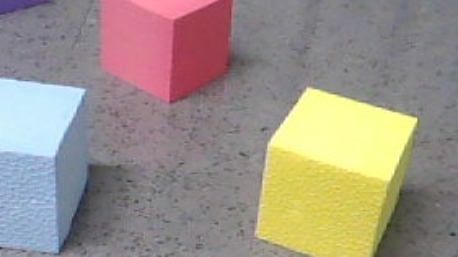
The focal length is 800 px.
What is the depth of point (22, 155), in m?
0.36
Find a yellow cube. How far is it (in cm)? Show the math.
Position in the image: (341, 152)
Edges: (306, 253), (355, 101)
Span in the image = sqrt((355 - 306)^2 + (253 - 101)^2) = 160 px
Physical span ≈ 8.2 cm
Distance from the camera = focal length * physical span / span in the image = 800 * 8.2 / 160 = 41.0 cm
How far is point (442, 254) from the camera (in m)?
0.41
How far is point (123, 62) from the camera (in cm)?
52.6
